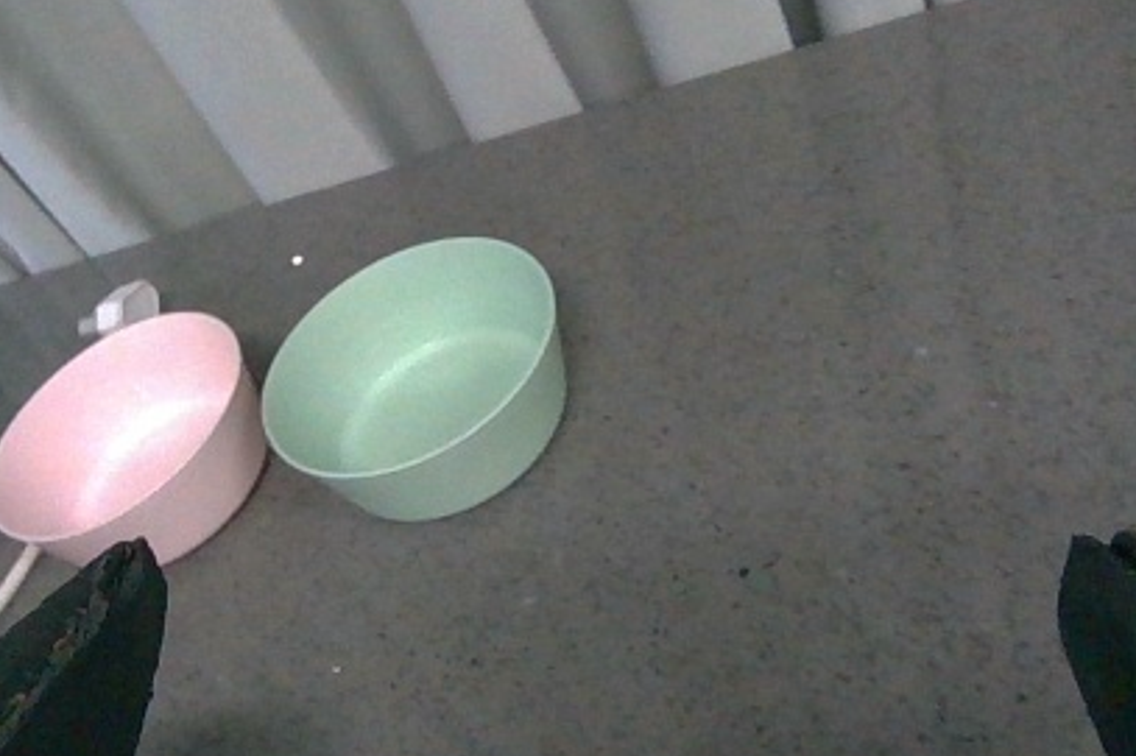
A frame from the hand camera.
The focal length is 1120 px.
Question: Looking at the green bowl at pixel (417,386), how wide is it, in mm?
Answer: That'd be about 115 millimeters.

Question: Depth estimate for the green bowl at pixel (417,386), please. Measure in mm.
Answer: 454 millimeters from the camera.

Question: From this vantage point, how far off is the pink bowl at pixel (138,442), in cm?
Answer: Looks like 49.5 centimeters.

